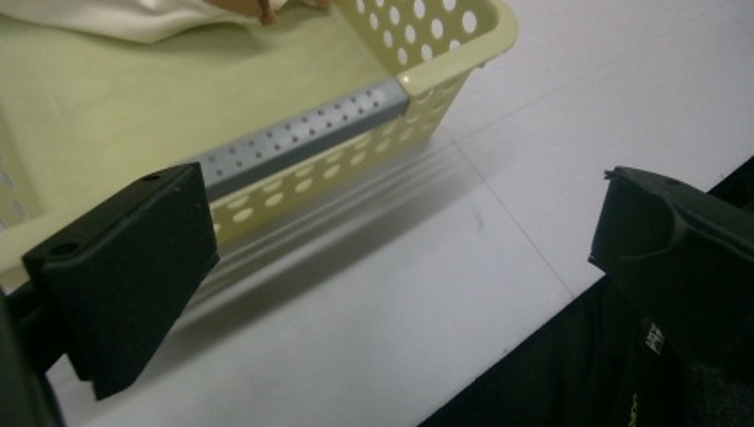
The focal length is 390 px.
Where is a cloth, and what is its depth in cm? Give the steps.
Location: (134, 18)
Edge pixels: (31, 22), (271, 22)
Size in the image = 271 - 31 = 240 px
True size: about 12.7 cm
Distance from the camera = focal length * true size / size in the image = 390 * 12.7 / 240 = 20.6 cm
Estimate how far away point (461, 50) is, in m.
0.14
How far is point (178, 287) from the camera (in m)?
0.07
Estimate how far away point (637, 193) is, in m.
0.08
